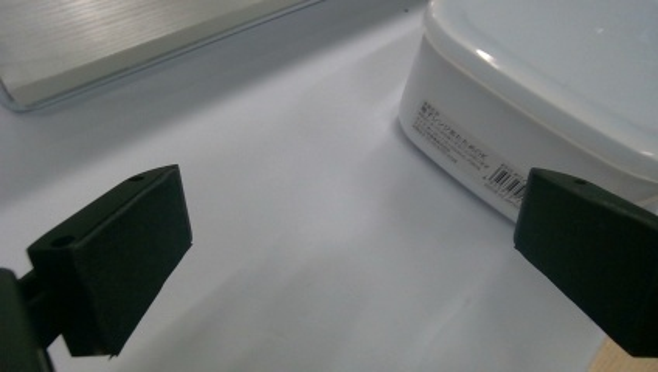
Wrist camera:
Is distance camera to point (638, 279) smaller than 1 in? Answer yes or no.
No
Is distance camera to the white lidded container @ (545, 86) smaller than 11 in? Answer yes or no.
Yes
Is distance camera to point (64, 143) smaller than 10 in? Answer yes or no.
Yes
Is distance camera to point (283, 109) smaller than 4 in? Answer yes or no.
No
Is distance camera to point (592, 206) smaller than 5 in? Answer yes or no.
Yes
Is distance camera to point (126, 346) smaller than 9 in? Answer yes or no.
Yes
